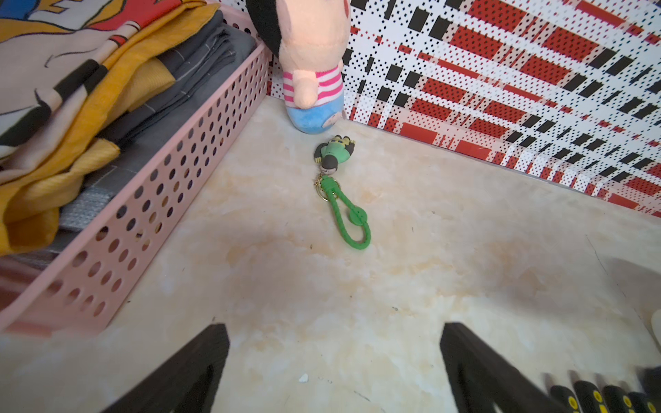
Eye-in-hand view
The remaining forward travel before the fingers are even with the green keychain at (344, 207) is 7.2 inches.
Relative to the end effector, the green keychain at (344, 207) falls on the right.
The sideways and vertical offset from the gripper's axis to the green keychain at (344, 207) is 0.5 inches to the right and 1.6 inches down.
